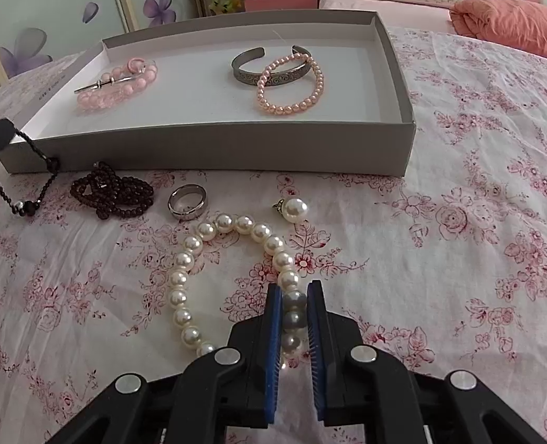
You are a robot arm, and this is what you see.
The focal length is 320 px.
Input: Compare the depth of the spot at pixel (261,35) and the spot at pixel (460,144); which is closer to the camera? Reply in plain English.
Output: Should be the spot at pixel (460,144).
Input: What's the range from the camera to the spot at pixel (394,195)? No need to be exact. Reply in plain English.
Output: Roughly 157 mm.
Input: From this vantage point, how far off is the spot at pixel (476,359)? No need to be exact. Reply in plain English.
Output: About 101 mm from the camera.
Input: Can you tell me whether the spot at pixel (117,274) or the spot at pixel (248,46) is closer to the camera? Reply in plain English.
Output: The spot at pixel (117,274) is nearer the lens.
